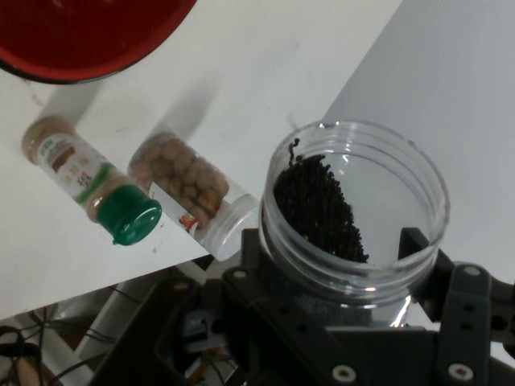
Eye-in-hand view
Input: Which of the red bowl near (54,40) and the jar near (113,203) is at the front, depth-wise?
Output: the red bowl
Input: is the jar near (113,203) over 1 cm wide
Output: yep
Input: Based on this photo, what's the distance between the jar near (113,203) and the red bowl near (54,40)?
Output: 10.3 cm
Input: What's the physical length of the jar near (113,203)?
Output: 10.7 cm
